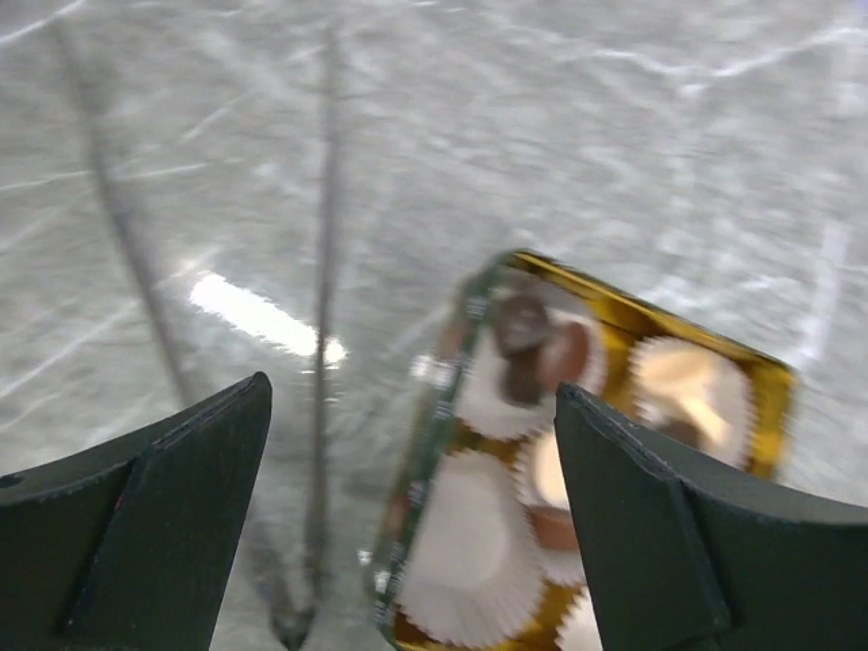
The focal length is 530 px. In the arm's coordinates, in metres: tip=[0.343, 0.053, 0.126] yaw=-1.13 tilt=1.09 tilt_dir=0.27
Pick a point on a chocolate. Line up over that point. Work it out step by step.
Chocolate: at (562, 362)
Going straight down, the gripper lands at: (350, 405)
Gap right in the picture ~ 0.100 m
Gap up in the picture ~ 0.022 m
Picture right, in the arm's axes = (cos(yaw), sin(yaw)) = (cos(-1.13), sin(-1.13)) = (0.427, -0.904)
Picture up, in the arm's axes = (-sin(yaw), cos(yaw)) = (0.904, 0.427)
Move = gap right * picture right + gap up * picture up = 0.100 * (0.427, -0.904) + 0.022 * (0.904, 0.427) = (0.063, -0.081) m
Goal = tip + move = (0.343, 0.053) + (0.063, -0.081) = (0.406, -0.028) m
Length of the move = sqrt(0.063**2 + (-0.081)**2) = 0.103 m
Lined up already (within 0.02 m)? 0.103 >= 0.02, so no
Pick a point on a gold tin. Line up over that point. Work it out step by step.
Gold tin: at (631, 319)
Going straight down, the gripper lands at: (350, 405)
Gap right in the picture ~ 0.137 m
Gap up in the picture ~ 0.045 m
Picture right, in the arm's axes = (cos(yaw), sin(yaw)) = (cos(-1.13), sin(-1.13)) = (0.427, -0.904)
Picture up, in the arm's axes = (-sin(yaw), cos(yaw)) = (0.904, 0.427)
Move = gap right * picture right + gap up * picture up = 0.137 * (0.427, -0.904) + 0.045 * (0.904, 0.427) = (0.099, -0.105) m
Goal = tip + move = (0.343, 0.053) + (0.099, -0.105) = (0.442, -0.052) m
Length of the move = sqrt(0.099**2 + (-0.105)**2) = 0.144 m
Lined up already (within 0.02 m)? 0.144 >= 0.02, so no
